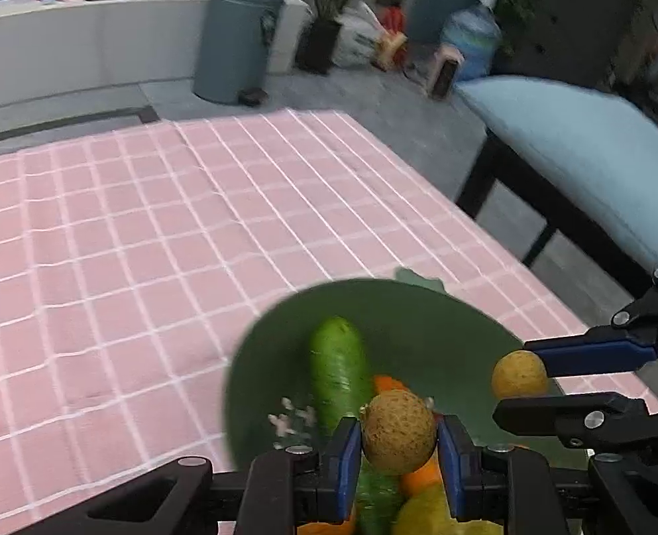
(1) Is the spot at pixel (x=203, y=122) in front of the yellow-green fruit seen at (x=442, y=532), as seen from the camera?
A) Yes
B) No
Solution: B
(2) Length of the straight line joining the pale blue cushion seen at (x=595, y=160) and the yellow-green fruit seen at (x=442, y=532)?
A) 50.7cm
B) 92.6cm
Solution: A
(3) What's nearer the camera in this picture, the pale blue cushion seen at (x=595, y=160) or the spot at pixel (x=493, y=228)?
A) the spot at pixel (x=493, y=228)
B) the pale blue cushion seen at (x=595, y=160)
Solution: B
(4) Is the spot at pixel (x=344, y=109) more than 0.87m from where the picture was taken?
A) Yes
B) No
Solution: A
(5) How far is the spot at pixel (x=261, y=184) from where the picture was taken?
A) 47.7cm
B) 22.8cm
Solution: A
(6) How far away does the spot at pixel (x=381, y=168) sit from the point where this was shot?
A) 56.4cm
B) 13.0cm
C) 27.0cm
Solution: A
